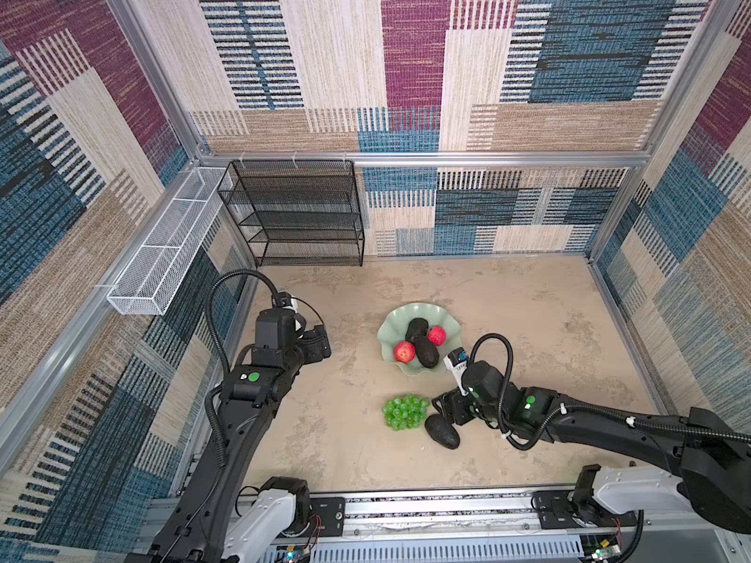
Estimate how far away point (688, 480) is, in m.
0.428
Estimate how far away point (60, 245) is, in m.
0.583
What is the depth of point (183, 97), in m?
0.847
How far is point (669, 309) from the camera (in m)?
0.922
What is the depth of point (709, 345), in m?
0.792
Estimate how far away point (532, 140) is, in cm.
95.6
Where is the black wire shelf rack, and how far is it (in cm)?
(306, 211), 112.3 cm
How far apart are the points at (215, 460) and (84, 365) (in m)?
0.387
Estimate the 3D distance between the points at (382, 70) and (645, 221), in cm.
81.1
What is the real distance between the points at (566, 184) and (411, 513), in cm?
97.1
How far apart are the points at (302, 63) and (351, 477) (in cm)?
93.3
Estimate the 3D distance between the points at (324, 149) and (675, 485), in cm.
99.9
